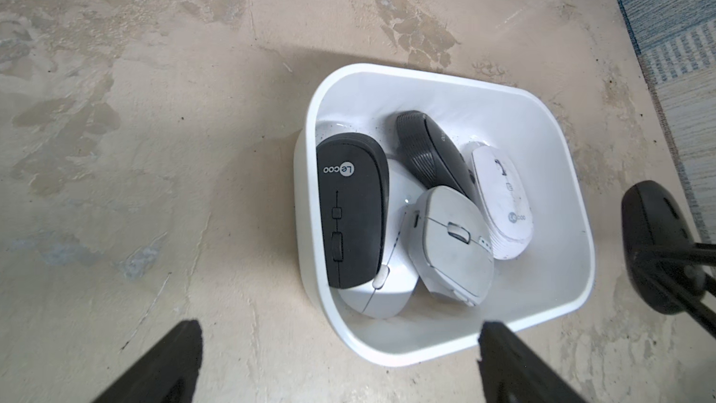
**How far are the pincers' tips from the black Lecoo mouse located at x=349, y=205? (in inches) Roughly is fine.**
4 inches

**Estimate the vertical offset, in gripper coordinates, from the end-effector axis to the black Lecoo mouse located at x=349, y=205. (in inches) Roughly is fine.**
1 inch down

